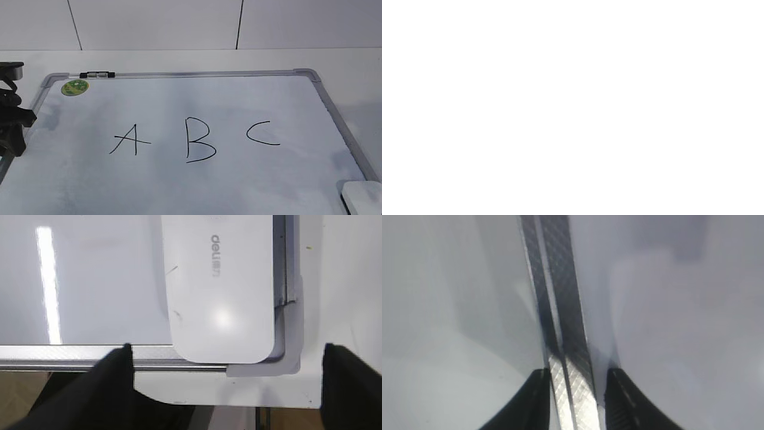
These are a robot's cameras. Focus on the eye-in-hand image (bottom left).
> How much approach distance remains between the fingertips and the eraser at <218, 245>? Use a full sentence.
Moving straight along its axis, the tool tip reaches the level of the eraser at <218, 245> after 3.7 inches.
